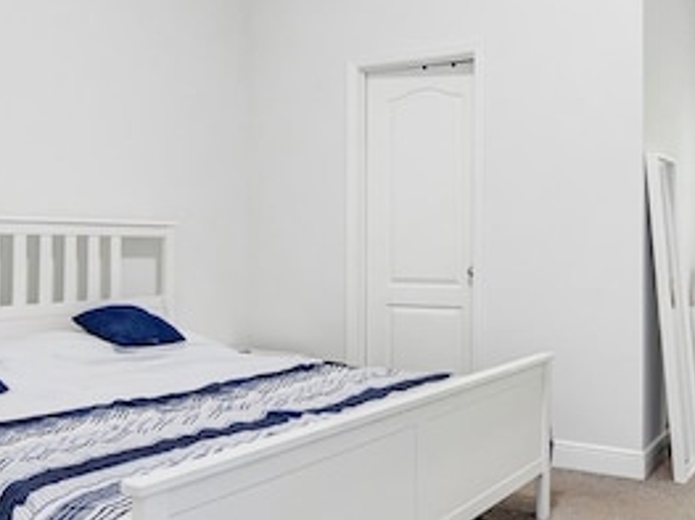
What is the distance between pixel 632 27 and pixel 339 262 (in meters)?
1.94

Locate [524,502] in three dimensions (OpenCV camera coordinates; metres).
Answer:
(0.71, 0.97, 3.29)

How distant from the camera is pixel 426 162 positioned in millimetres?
4321

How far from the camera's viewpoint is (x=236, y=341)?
484 cm

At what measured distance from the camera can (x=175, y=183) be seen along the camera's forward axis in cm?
439

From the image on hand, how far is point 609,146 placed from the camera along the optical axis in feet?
12.0

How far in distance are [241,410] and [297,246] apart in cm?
218

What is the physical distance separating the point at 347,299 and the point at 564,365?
1263mm

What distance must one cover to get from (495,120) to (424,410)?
2.06 metres

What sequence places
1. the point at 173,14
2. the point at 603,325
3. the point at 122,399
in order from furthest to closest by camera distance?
the point at 173,14 > the point at 603,325 > the point at 122,399

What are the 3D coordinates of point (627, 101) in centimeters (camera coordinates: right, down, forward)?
(127, -72, 363)

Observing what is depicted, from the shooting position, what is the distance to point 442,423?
2.44m

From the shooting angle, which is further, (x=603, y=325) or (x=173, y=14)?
(x=173, y=14)

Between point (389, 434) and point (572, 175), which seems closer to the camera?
point (389, 434)

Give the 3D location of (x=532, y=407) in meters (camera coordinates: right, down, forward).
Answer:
(0.68, 0.54, 3.00)

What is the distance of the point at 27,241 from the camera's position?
12.2ft

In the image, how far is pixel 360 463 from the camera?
2061 mm

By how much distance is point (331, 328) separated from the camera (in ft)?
15.1

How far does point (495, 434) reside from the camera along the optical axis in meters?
2.74

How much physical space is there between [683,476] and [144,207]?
2856mm

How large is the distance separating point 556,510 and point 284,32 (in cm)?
302

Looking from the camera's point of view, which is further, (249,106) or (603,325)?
(249,106)

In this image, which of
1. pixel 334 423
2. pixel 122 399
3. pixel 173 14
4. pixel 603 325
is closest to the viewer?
pixel 334 423
